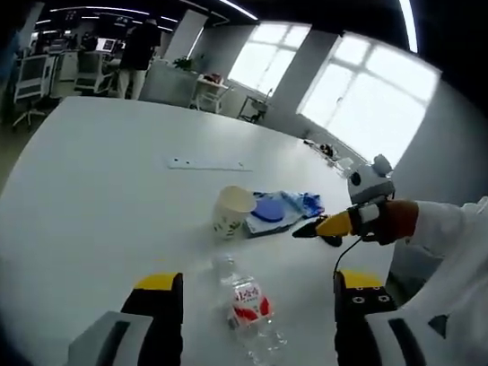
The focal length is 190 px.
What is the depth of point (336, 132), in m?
2.47
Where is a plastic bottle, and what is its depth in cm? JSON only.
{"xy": [248, 309], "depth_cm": 19.1}
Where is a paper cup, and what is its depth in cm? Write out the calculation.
Location: (236, 202)
Opposite edges: (214, 230), (244, 190)
Span in the image = √((244 - 214)² + (230 - 190)²) = 50 px
True span ≈ 9.1 cm
Depth = focal length × true span / span in the image = 190 × 9.1 / 50 = 34.6 cm
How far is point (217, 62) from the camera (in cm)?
441.3
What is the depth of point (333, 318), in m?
0.28
